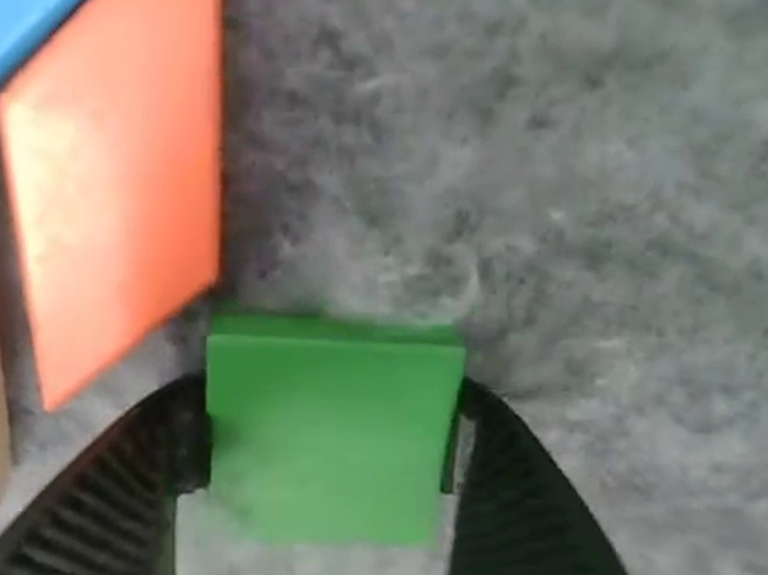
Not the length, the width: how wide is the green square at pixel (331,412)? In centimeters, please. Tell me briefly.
Somewhere near 3.6 cm.
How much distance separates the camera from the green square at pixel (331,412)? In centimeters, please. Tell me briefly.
11.6 cm from the camera.
